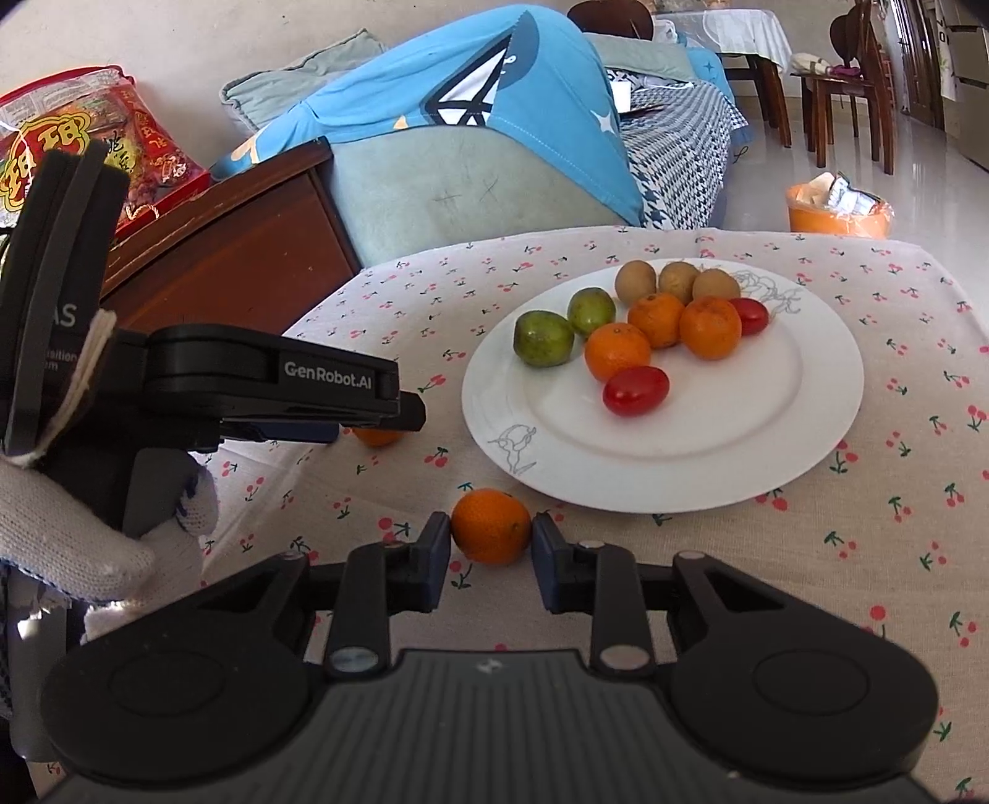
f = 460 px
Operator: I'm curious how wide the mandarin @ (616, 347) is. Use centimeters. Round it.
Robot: 3 centimeters or so.
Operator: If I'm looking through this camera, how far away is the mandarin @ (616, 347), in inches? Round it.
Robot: The camera is 8 inches from the mandarin @ (616, 347).
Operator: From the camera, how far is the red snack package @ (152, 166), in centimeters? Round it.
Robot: The depth is 40 centimeters.
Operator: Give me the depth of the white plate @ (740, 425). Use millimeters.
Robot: Looks like 171 millimeters.
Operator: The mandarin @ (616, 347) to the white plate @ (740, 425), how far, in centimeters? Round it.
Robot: 7 centimeters
